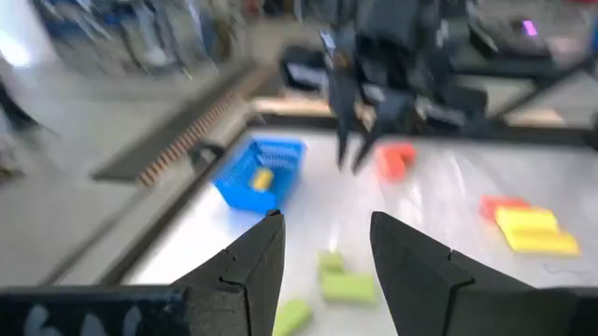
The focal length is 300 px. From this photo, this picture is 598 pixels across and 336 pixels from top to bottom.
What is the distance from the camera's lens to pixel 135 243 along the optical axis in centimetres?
43.9

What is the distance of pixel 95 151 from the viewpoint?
7.905ft

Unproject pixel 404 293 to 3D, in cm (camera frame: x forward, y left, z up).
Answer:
(8.0, -2.7, -3.3)

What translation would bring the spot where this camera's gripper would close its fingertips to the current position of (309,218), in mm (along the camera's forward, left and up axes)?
(366, -3, -56)

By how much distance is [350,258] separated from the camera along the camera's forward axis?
0.409 m

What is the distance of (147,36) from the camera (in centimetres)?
395.5

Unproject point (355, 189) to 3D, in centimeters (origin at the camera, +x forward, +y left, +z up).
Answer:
(52.8, -9.4, -3.3)

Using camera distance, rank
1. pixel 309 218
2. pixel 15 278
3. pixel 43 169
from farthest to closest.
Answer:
pixel 43 169, pixel 15 278, pixel 309 218

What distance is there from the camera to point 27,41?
4089 mm

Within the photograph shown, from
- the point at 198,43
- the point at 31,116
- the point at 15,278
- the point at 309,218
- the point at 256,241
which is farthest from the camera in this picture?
the point at 198,43

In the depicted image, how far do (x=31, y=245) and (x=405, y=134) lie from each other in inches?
78.27

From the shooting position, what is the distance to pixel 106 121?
286.6 centimetres

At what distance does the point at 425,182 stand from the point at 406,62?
0.323 m

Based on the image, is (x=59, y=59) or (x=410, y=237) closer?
(x=410, y=237)

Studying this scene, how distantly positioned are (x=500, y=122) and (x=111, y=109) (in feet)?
11.398

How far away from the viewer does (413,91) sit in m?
0.268

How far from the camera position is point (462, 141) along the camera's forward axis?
0.634 metres

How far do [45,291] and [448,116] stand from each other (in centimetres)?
29.7

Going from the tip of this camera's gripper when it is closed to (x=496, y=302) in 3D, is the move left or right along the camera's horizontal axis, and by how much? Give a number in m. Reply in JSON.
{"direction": "right", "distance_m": 0.021}

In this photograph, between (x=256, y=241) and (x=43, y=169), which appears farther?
(x=43, y=169)

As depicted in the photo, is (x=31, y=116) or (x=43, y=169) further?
(x=31, y=116)

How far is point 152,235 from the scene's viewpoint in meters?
0.458

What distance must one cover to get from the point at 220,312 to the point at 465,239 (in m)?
0.455

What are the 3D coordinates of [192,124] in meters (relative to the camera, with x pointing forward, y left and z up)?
(2.684, 0.965, 0.410)

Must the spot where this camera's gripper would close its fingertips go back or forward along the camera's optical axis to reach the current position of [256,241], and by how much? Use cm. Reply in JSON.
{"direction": "back", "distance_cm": 3.0}

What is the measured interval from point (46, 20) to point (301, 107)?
5210 millimetres

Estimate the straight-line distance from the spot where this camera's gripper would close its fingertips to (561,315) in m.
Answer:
0.076
